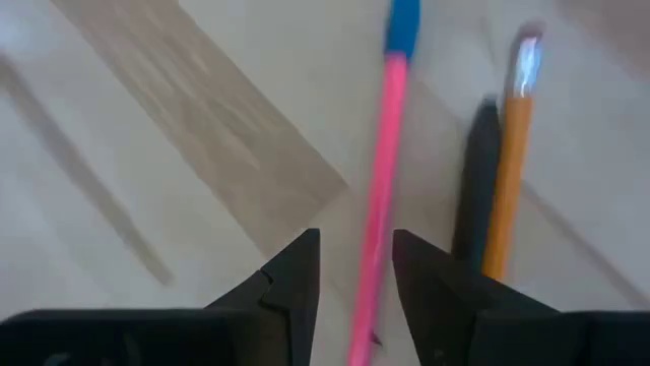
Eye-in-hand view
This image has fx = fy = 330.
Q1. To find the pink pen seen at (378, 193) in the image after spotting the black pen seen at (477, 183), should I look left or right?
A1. left

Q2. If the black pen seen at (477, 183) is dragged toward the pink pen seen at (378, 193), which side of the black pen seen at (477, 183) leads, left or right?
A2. left

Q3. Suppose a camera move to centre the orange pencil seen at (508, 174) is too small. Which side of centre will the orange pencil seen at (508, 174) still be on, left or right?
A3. right

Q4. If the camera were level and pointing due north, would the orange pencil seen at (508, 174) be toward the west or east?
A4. east

